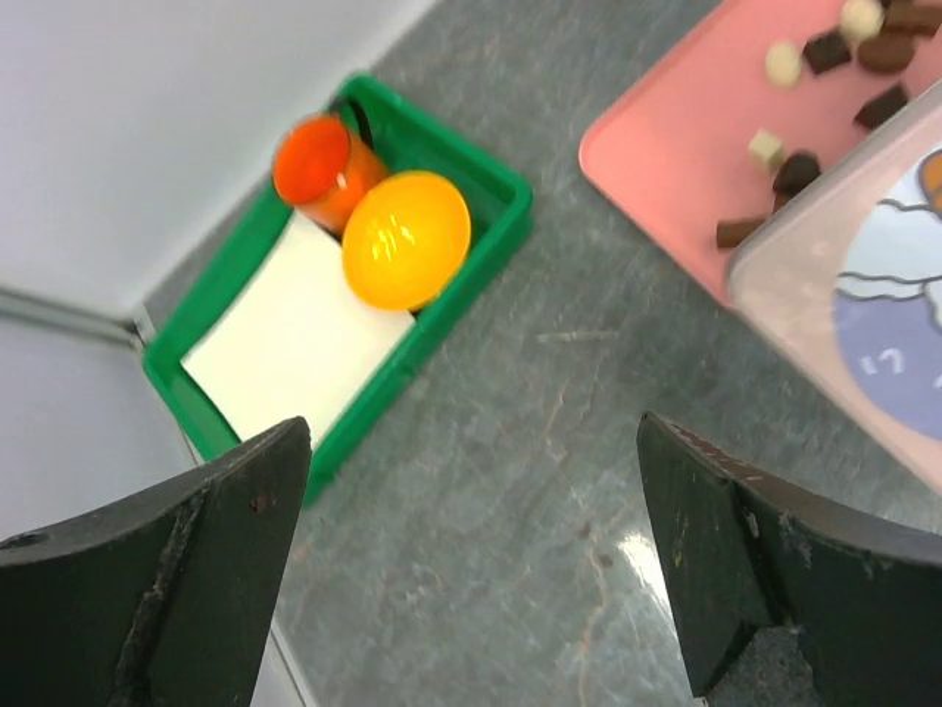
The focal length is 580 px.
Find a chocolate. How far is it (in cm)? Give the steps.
Location: (826, 52)
Endpoints: (819, 36), (833, 69)
Apparent span = √((833 − 819)² + (69 − 36)²) = 36 px
Actual span ≈ 2.7 cm
Depth = focal length × actual span ÷ apparent span = 580 × 2.7 ÷ 36 = 43.5 cm
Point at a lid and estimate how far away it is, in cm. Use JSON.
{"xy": [839, 280], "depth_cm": 23.0}
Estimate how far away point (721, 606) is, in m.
0.097
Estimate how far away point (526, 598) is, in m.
0.448
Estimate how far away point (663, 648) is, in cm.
40.5
